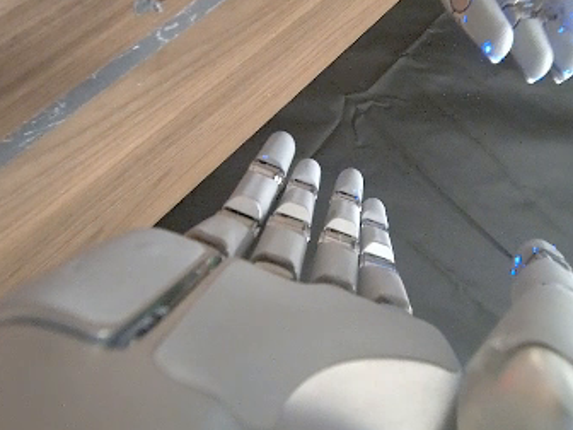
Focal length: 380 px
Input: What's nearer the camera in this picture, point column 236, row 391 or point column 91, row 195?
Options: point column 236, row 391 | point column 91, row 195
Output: point column 236, row 391
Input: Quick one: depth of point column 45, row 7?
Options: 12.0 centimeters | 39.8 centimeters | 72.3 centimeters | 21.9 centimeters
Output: 21.9 centimeters
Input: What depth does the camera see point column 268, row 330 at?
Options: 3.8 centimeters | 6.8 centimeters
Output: 6.8 centimeters
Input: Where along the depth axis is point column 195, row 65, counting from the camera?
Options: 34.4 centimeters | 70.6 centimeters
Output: 34.4 centimeters
